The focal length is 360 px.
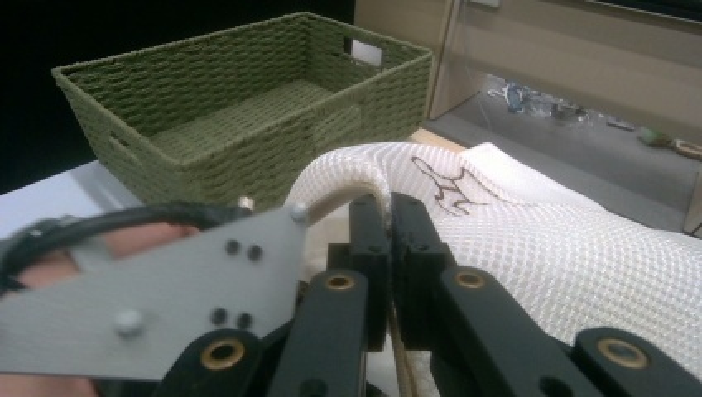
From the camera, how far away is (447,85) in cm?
180.3

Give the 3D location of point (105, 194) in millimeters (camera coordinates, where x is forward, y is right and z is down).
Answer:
(415, -285, -5)

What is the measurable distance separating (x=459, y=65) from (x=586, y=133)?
2.523ft

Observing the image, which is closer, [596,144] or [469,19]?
[469,19]

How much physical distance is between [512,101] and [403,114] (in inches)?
72.04

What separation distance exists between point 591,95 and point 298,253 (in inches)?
63.91

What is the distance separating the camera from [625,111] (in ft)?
4.350

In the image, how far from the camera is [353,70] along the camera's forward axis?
584 mm

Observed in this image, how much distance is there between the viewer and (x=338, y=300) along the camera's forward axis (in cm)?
6.4

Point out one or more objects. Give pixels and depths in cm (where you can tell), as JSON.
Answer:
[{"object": "mesh bag", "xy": [537, 248]}, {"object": "basket", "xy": [249, 106], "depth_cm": 57.1}]

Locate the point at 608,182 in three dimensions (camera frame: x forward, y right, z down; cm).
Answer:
(156.9, 113.3, -6.9)

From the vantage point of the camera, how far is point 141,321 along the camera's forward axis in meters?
0.088

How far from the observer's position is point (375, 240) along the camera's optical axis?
82 mm

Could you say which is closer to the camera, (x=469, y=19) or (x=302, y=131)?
(x=302, y=131)

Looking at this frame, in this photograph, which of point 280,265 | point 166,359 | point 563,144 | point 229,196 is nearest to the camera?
point 166,359

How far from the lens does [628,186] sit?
5.098 feet

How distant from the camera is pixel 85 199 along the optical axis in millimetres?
408

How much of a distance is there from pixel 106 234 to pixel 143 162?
0.243 meters
